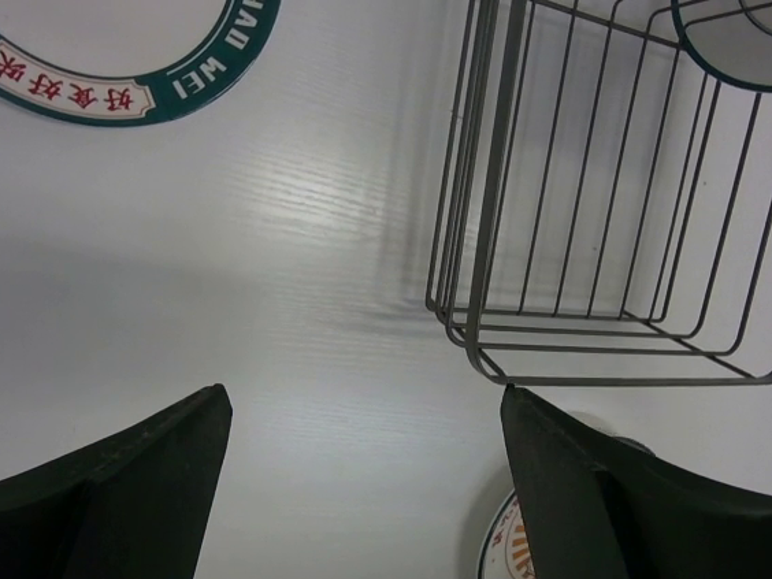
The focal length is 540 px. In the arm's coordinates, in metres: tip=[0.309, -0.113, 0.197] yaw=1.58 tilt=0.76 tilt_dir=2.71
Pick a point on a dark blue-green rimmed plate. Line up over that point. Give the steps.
Dark blue-green rimmed plate: at (122, 69)
Spot straight below the gripper: (255, 302)
Gap right in the image ≈ -0.062 m
Gap up in the image ≈ 0.123 m
Image right, in the arm's axes = (cos(yaw), sin(yaw)) = (cos(1.58), sin(1.58)) = (-0.009, 1.000)
Image up, in the arm's axes = (-sin(yaw), cos(yaw)) = (-1.000, -0.009)
Move = gap right × image right + gap up × image up = -0.062 × (-0.009, 1.000) + 0.123 × (-1.000, -0.009) = (-0.122, -0.063) m
Goal = tip + move = (0.309, -0.113) + (-0.122, -0.063) = (0.187, -0.176) m
Distance to move = √((-0.122)² + (-0.063)²) = 0.137 m
Lined up before the move (within 0.02 m)? 0.137 ≥ 0.02, so no
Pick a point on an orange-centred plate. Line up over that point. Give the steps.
Orange-centred plate: at (503, 575)
Spot straight below the gripper: (255, 302)
Gap right in the image ≈ 0.190 m
Gap up in the image ≈ -0.244 m
Image right, in the arm's axes = (cos(yaw), sin(yaw)) = (cos(1.58), sin(1.58)) = (-0.009, 1.000)
Image up, in the arm's axes = (-sin(yaw), cos(yaw)) = (-1.000, -0.009)
Move = gap right × image right + gap up × image up = 0.190 × (-0.009, 1.000) + (-0.244) × (-1.000, -0.009) = (0.242, 0.192) m
Goal = tip + move = (0.309, -0.113) + (0.242, 0.192) = (0.551, 0.079) m
Distance to move = √(0.242² + 0.192²) = 0.309 m
Lined up before the move (within 0.02 m)? 0.309 ≥ 0.02, so no
